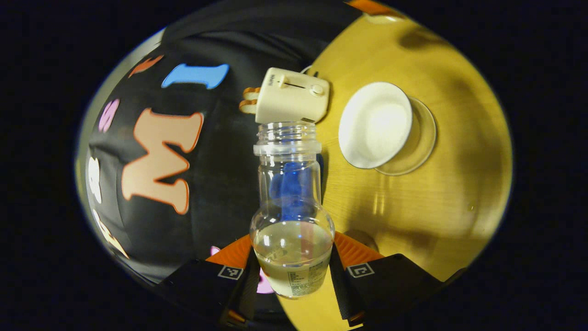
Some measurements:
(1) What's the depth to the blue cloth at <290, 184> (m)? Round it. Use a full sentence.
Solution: The depth of the blue cloth at <290, 184> is 0.09 m.
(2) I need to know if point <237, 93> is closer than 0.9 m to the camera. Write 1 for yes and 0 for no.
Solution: 1
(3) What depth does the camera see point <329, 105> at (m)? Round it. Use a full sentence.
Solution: Point <329, 105> appears at a camera distance of 0.31 m.
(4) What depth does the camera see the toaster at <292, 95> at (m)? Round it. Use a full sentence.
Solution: Seen from the camera, the toaster at <292, 95> lies at a depth of 0.28 m.
